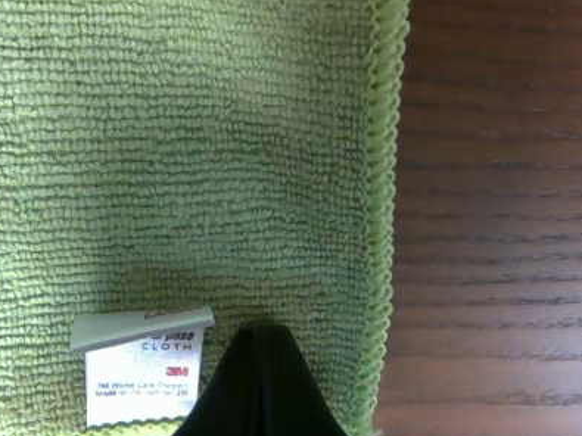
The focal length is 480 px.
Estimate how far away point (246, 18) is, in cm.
7.8
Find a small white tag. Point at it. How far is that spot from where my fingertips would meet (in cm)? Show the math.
Where the fingertips would meet: at (256, 365), depth ≈ 9.5 cm
Small white tag: at (142, 373), depth ≈ 8.9 cm
Forward = object depth - fingertip depth = 8.9 - 9.5 = -0.6 cm
Right of the fingertips ≈ -2.1 cm
Down from the fingertips ≈ -0.1 cm
Straight-line distance = sqrt(forward^2 + right^2 + down^2) = sqrt((-0.6)^2 + (-2.1)^2 + (-0.1)^2) = 2.2 cm
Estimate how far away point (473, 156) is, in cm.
9.7
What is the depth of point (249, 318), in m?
0.091
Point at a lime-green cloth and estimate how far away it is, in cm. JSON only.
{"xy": [93, 108], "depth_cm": 7.8}
